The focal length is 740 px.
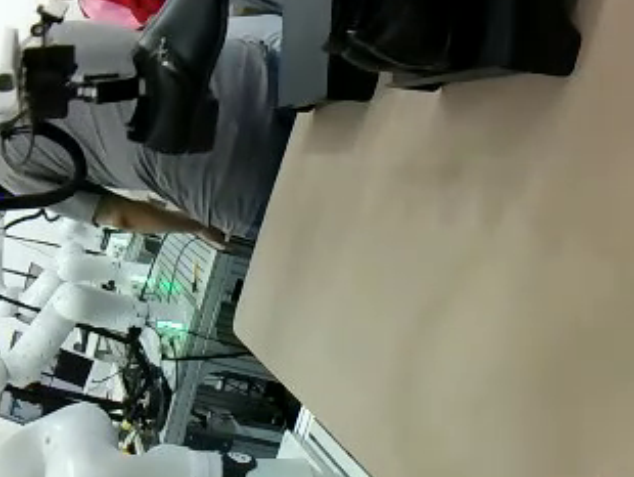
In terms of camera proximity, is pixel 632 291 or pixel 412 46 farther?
pixel 412 46

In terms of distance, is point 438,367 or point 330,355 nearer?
point 438,367

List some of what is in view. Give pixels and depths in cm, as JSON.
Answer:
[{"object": "table", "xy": [620, 275], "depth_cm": 46.1}]

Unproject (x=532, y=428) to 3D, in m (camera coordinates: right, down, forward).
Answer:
(0.152, 0.133, 0.494)

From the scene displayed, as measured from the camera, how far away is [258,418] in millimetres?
2474

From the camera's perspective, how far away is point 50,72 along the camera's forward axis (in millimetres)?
838

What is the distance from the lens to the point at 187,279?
6.395ft

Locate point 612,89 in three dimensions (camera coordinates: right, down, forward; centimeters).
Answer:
(21.9, -11.5, 51.8)

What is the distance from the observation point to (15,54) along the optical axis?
0.794 m

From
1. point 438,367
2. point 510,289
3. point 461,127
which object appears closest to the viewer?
point 510,289

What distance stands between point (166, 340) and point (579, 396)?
165.2cm

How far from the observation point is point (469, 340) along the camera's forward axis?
1.959ft

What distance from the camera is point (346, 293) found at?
84.8cm

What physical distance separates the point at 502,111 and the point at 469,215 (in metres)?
0.100

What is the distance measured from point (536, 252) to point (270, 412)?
2.044m

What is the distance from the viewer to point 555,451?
18.37 inches

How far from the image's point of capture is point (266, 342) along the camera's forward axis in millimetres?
1044

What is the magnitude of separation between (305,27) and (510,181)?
18.66 inches
